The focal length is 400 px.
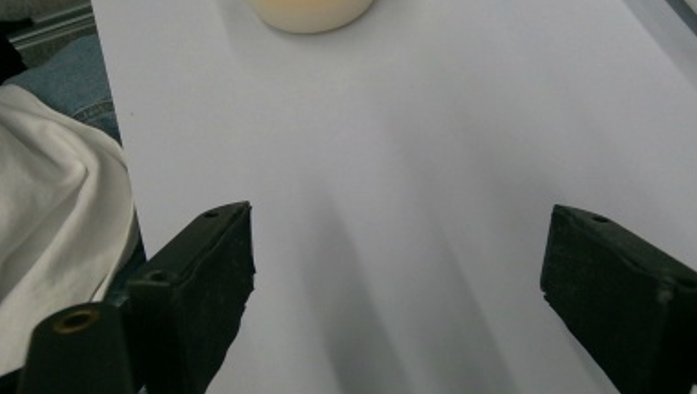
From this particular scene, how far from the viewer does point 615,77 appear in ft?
0.492

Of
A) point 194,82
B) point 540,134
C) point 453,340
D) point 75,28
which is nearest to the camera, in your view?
point 453,340

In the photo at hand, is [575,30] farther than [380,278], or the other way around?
[575,30]

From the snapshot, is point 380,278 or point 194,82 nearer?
point 380,278

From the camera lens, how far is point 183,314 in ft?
0.201

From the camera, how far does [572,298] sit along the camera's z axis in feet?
0.248

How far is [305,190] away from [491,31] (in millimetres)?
102

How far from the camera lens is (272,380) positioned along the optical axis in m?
0.127

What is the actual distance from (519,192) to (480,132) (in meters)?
0.027

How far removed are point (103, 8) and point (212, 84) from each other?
0.251ft

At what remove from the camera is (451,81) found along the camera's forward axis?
0.157 metres

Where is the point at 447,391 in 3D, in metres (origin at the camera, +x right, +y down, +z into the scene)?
(0.030, 0.059, 0.120)

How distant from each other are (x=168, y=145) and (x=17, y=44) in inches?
43.91

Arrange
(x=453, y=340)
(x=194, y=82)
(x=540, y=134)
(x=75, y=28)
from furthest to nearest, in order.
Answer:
(x=75, y=28) > (x=194, y=82) > (x=540, y=134) > (x=453, y=340)

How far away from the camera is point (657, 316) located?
0.195 feet

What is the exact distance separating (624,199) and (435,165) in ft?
0.216

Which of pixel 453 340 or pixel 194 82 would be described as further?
pixel 194 82

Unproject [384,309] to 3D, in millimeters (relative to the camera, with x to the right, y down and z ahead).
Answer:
(12, 37, 131)

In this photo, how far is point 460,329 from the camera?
0.413 ft

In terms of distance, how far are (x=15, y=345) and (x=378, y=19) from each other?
0.795ft

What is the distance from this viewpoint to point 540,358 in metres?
0.120

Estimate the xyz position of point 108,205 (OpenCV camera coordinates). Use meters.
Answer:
(-0.154, 0.005, 0.257)

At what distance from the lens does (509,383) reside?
0.119m
